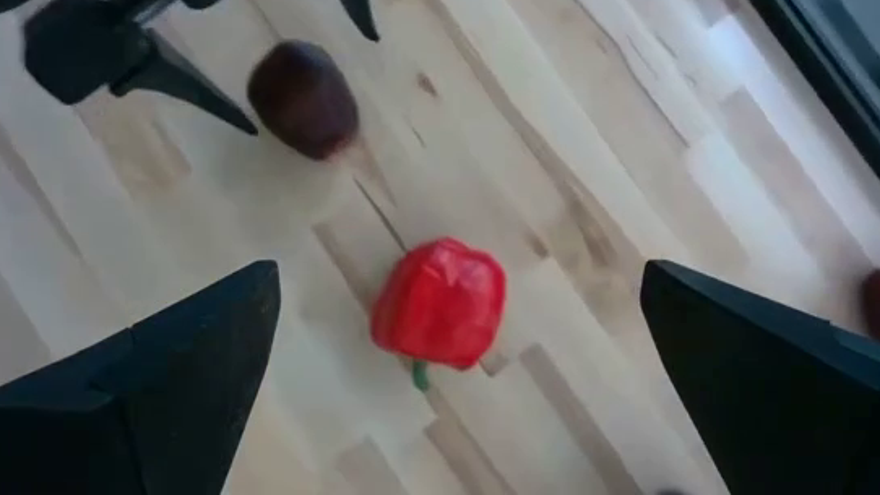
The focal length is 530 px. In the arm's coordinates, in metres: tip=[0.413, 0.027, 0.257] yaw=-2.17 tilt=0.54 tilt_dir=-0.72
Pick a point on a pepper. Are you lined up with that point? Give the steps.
Pepper: at (444, 299)
Where the gripper would land: (419, 295)
Gap right in the picture ≈ 0.015 m
Gap up in the picture ≈ -0.003 m
Picture right, in the arm's axes = (cos(yaw), sin(yaw)) = (cos(-2.17), sin(-2.17)) = (-0.564, -0.826)
Picture up, in the arm's axes = (-sin(yaw), cos(yaw)) = (0.826, -0.564)
Move = gap right × picture right + gap up × picture up = 0.015 × (-0.564, -0.826) + (-0.003) × (0.826, -0.564) = (-0.011, -0.011) m
Goal = tip + move = (0.413, 0.027) + (-0.011, -0.011) = (0.402, 0.016) m
Distance to move = √((-0.011)² + (-0.011)²) = 0.016 m
Lined up (within 0.02 m)? 0.016 < 0.02, so yes
